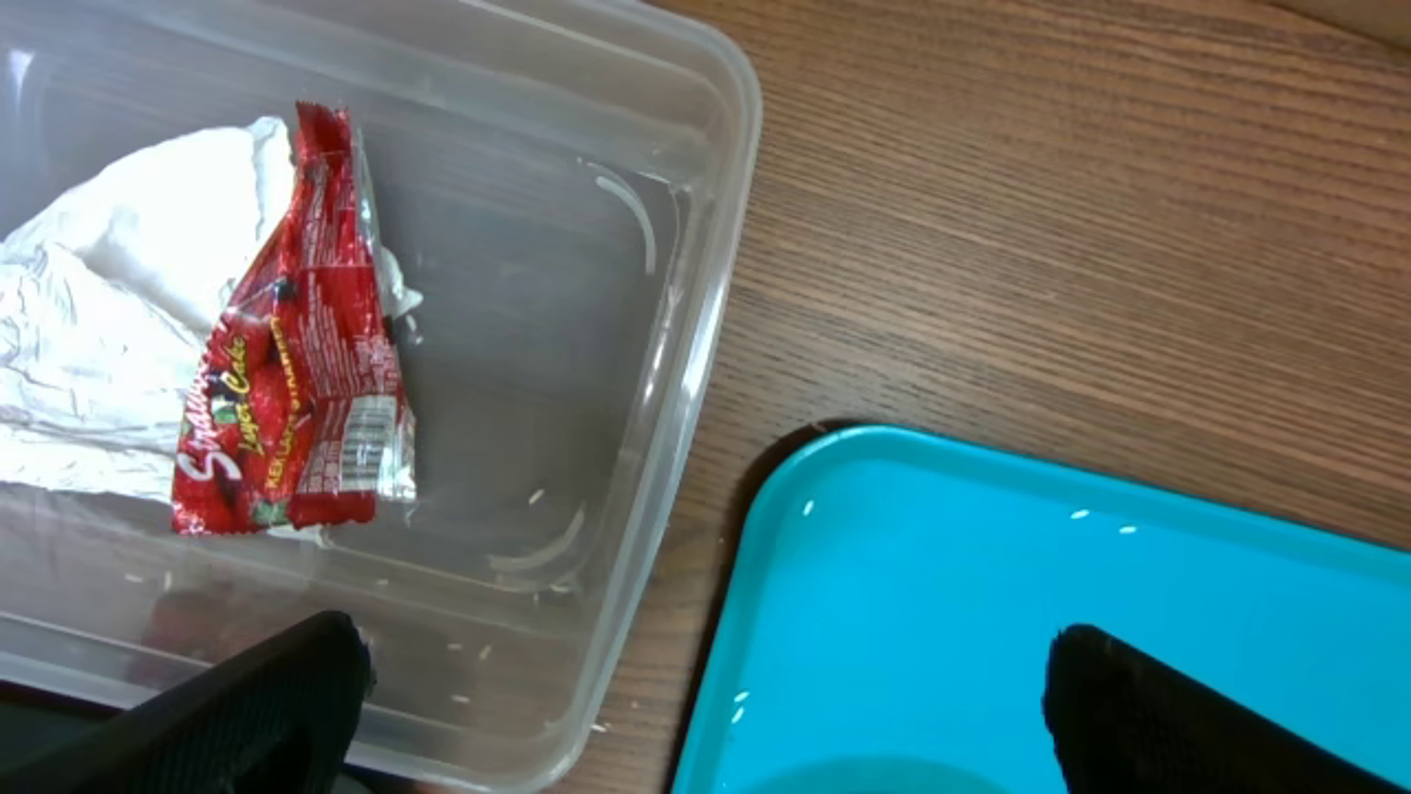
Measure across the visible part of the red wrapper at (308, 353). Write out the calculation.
Real size ≈ 13.0 cm
Endpoints: (284, 523), (343, 112)
Size in pixels = √((343 − 284)² + (523 − 112)²) = 415 px
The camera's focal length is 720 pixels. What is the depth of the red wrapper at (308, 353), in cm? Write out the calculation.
Distance = focal length × real size / size in pixels = 720 × 13.0 / 415 = 22.6 cm
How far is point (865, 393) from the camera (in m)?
0.271
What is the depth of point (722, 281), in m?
0.163
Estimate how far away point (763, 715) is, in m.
0.272
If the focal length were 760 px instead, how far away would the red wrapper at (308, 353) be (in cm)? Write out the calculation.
Distance = focal length × real size / size in pixels = 760 × 13.0 / 415 = 23.8 cm
